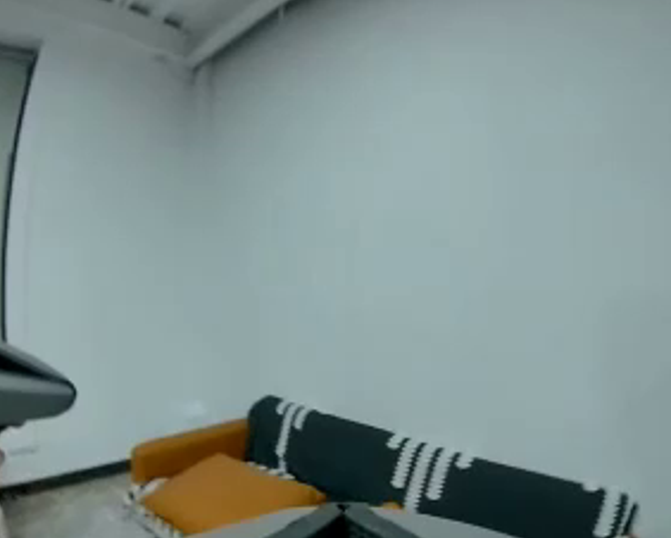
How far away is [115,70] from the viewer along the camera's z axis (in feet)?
6.240

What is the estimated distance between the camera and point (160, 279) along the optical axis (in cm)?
203.2

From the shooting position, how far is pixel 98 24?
179.1 cm

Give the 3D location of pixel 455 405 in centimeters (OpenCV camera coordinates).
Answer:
(38.4, 42.9, 105.0)

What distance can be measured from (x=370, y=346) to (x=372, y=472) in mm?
454

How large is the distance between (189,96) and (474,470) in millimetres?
2601

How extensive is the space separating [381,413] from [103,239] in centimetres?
171.8

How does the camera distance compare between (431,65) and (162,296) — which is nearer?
(431,65)

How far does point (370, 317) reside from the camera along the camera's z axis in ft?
4.276

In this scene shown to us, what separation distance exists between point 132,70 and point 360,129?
5.275 feet

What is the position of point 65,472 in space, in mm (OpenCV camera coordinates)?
(-1478, 1041, 1481)

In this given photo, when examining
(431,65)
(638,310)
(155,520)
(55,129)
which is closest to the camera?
(638,310)

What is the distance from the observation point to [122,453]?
1730 millimetres

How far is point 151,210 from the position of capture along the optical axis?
6.637 feet

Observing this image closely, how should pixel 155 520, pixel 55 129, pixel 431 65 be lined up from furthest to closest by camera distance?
pixel 55 129
pixel 431 65
pixel 155 520

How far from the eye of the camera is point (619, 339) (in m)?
0.773

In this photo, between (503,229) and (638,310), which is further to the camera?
(503,229)

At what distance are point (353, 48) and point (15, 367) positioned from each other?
1.690 metres

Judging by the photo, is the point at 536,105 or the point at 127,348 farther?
the point at 127,348

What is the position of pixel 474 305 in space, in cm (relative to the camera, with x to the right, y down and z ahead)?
(42.8, 10.7, 105.6)

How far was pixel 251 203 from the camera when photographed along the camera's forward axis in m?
1.823

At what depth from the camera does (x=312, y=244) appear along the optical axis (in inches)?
60.13

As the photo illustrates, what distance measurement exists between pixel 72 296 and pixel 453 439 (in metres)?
1.926
